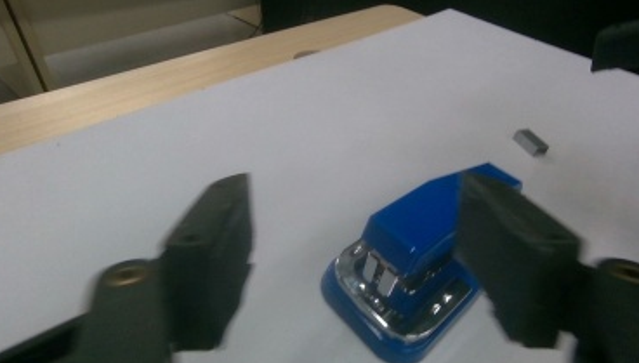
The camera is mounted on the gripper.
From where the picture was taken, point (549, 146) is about thirty centimetres away.
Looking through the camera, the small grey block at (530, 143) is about twenty-nine centimetres away.
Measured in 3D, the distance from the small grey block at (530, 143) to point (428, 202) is eighteen centimetres.
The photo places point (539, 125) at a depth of thirty-two centimetres.
